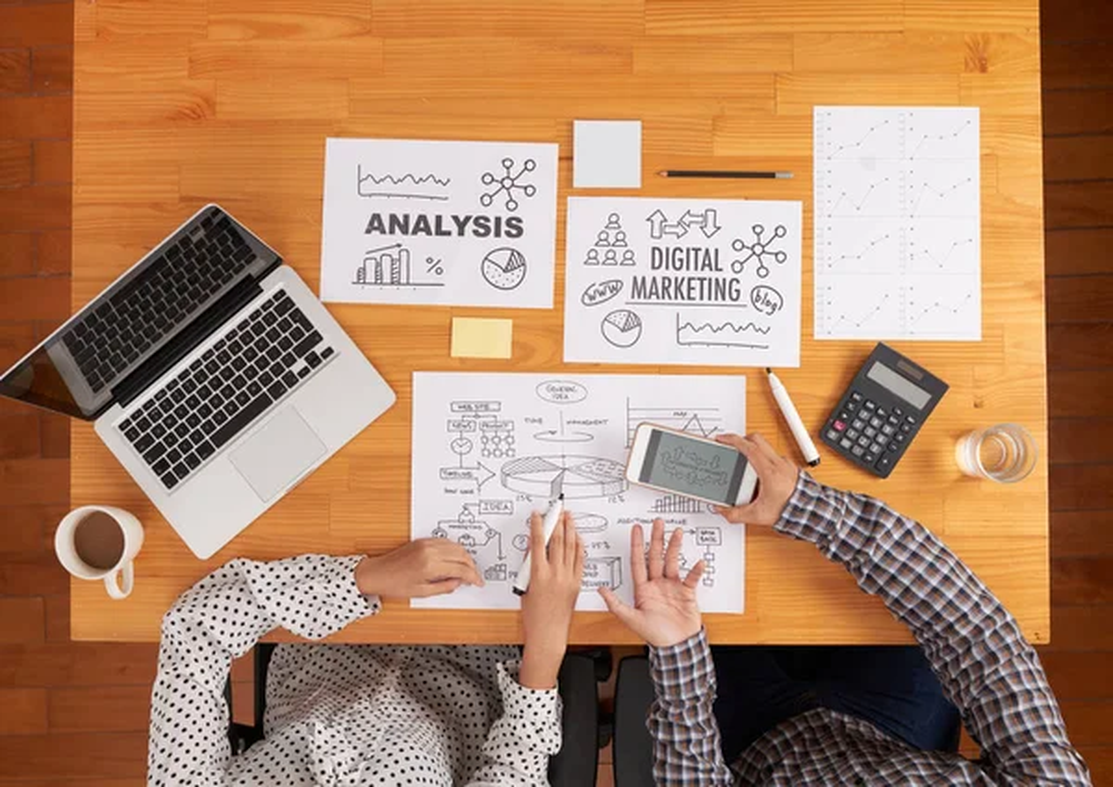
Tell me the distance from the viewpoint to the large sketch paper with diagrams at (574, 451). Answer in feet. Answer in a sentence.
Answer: The camera is 4.4 feet from the large sketch paper with diagrams at (574, 451).
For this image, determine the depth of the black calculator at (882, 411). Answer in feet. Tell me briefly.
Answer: Close to 4.4 feet.
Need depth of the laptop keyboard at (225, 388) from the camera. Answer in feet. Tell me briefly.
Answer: 4.4 feet from the camera.
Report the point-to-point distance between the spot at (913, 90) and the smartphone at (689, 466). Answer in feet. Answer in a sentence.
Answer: It's about 1.8 feet.
